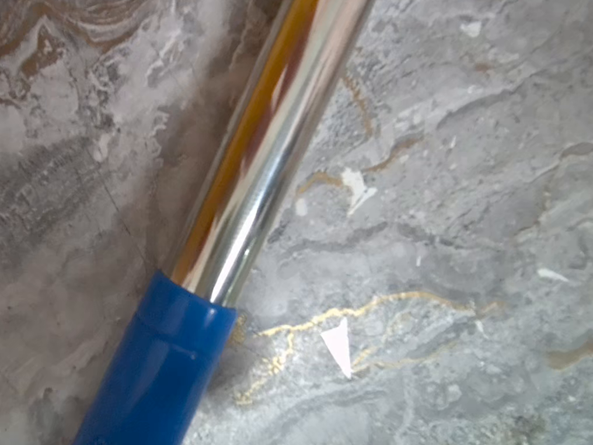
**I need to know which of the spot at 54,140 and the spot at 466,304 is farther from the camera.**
The spot at 466,304

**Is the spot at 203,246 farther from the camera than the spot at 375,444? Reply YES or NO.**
NO

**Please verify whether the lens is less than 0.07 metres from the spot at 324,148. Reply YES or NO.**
NO

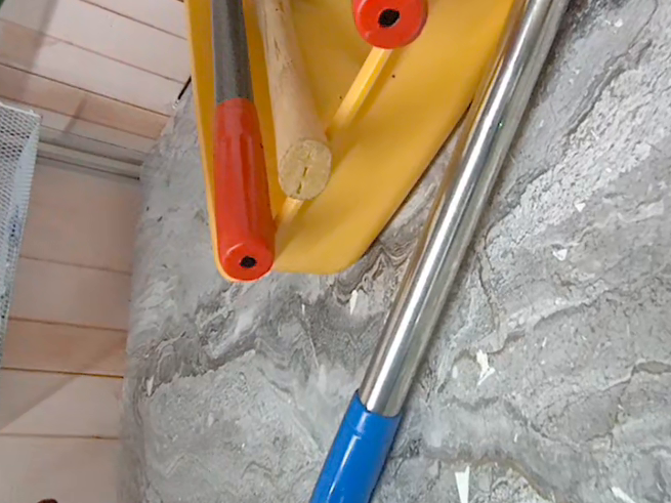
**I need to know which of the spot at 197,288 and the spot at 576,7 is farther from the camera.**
The spot at 197,288

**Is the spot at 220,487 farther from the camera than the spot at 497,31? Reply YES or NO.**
YES

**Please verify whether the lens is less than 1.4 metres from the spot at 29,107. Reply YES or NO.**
YES

